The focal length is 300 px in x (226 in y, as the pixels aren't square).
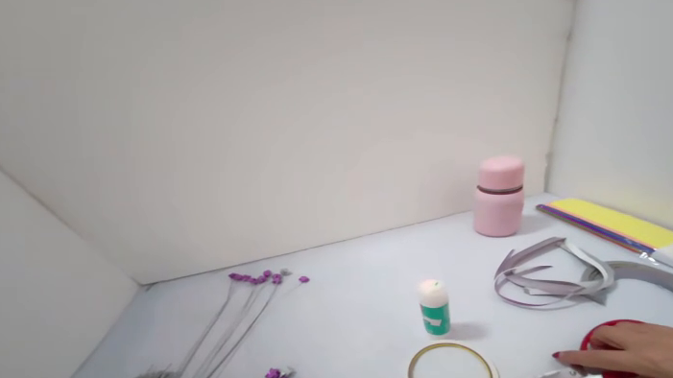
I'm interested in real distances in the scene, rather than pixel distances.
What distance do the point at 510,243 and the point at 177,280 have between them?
553mm

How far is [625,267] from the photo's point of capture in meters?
0.32

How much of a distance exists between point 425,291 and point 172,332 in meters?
0.35

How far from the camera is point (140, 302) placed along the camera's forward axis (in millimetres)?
463

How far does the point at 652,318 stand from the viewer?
243 millimetres

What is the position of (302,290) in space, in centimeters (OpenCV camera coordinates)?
(-5.2, 20.1, 42.9)

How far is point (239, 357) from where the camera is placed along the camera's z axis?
1.054ft

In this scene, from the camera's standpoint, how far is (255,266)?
0.51 m

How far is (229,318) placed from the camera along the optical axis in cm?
39.7

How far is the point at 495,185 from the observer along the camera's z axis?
1.454 feet

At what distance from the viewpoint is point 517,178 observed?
1.422 feet

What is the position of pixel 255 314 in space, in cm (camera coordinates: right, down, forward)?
(-11.3, 23.0, 39.7)

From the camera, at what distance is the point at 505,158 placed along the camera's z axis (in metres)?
0.44

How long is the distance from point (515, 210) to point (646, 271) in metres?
0.20

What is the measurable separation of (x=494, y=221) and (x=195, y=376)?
490 millimetres

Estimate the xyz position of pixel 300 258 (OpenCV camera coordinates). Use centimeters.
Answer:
(-6.3, 16.0, 51.3)
